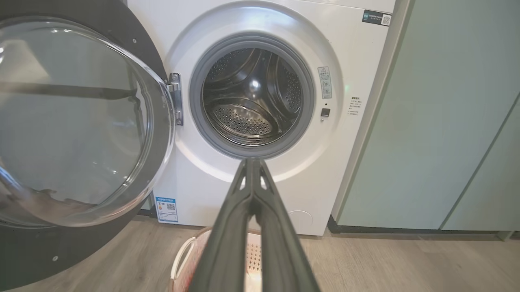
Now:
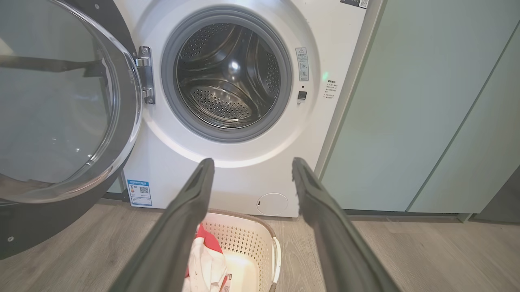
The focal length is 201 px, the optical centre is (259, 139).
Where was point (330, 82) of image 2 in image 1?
[354, 99]
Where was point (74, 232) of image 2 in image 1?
[106, 247]
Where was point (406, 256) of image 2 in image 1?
[442, 278]
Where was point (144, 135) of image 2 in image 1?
[172, 154]
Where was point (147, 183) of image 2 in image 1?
[174, 200]
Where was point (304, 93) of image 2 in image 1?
[328, 110]
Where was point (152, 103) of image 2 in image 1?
[181, 124]
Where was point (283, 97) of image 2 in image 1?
[306, 115]
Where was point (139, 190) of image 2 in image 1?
[166, 206]
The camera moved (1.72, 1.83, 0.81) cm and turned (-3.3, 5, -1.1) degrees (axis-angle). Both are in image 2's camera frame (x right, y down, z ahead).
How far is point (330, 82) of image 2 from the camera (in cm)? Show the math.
Same point in image 1: (354, 99)
Lens distortion: small
Corrected for the turn = (354, 99) rotated by (3.3, -5, 1.1) degrees = (335, 90)
Disparity in y = 90 − 82 = 8 px, too small to triangulate
Depth ≈ 51.7 cm
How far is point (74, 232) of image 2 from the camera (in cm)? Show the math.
Same point in image 1: (106, 247)
Lens distortion: too large to triangulate
Depth ≈ 61.5 cm
